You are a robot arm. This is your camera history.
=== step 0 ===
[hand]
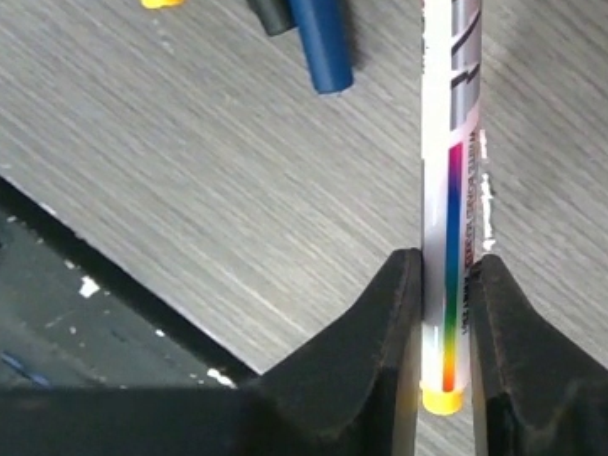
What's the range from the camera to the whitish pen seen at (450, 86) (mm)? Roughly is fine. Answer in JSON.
{"result_mm": 118}
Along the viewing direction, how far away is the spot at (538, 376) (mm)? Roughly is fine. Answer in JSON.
{"result_mm": 80}
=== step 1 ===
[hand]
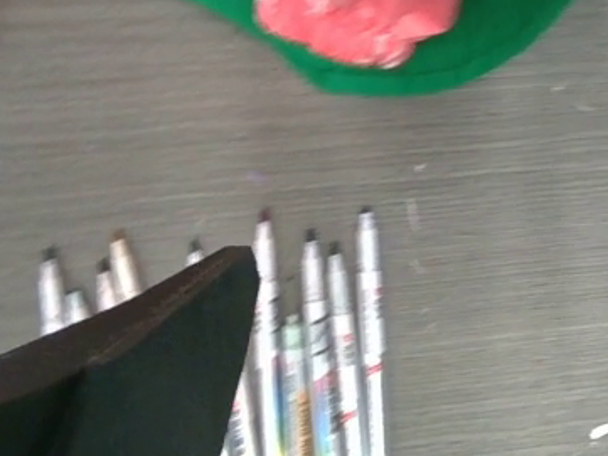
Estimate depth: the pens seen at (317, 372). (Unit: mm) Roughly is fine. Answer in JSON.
{"result_mm": 360}
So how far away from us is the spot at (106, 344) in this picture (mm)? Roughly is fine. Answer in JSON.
{"result_mm": 102}
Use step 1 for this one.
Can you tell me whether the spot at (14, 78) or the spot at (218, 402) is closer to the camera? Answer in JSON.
{"result": "spot at (218, 402)"}
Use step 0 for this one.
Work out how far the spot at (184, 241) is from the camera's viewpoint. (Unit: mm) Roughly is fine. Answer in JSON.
{"result_mm": 249}
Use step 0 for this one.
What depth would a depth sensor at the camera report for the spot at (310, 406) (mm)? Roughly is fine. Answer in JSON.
{"result_mm": 75}
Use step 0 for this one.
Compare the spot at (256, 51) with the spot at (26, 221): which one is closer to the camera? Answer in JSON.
{"result": "spot at (256, 51)"}
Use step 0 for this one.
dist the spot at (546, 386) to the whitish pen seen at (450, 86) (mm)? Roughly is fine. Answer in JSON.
{"result_mm": 58}
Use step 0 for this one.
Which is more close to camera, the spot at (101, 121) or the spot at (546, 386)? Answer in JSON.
{"result": "spot at (546, 386)"}
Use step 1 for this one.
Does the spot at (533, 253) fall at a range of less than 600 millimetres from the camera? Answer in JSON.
{"result": true}
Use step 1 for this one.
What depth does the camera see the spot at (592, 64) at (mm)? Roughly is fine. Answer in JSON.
{"result_mm": 373}
